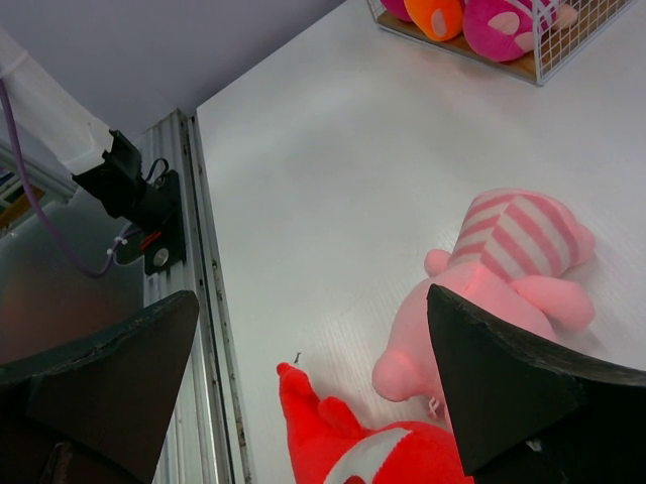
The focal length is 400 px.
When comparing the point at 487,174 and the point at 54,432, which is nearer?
the point at 54,432

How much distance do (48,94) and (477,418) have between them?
53.2 centimetres

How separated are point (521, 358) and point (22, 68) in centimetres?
53.6

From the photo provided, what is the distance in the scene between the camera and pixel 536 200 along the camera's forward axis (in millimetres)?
294

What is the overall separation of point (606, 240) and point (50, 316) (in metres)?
0.766

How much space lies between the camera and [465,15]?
41.6cm

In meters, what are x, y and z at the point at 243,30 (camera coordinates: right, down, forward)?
(-0.149, -0.392, 0.724)

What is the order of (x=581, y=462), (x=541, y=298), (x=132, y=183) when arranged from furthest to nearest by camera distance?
(x=132, y=183) → (x=541, y=298) → (x=581, y=462)

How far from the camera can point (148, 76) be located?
2.408 ft

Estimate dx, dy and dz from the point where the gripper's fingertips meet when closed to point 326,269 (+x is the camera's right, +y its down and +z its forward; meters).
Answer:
(0.007, 0.008, 0.288)

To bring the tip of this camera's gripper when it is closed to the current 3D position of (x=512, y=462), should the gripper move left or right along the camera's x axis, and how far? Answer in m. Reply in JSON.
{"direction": "right", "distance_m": 0.044}

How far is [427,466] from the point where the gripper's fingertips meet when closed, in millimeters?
143

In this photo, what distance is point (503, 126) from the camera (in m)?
0.421

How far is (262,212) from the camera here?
532 mm

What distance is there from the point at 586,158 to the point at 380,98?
26.7 cm

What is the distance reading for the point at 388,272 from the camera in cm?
40.1

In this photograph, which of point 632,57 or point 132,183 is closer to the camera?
point 632,57

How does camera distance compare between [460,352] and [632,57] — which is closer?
[460,352]

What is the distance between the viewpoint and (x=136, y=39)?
685 millimetres

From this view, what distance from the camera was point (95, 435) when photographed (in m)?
0.083

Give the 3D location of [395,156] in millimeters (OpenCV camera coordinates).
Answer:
(83, -104, 471)

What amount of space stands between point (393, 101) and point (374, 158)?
9.3 cm

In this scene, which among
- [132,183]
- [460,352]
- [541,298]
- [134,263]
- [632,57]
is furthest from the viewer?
[134,263]

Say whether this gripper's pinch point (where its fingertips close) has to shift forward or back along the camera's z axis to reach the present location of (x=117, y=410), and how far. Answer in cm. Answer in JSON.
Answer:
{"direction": "back", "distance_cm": 5.8}

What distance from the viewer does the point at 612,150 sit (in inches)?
13.94

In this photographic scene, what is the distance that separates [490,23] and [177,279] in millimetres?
479

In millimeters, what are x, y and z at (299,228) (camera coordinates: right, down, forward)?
(-31, -20, 487)
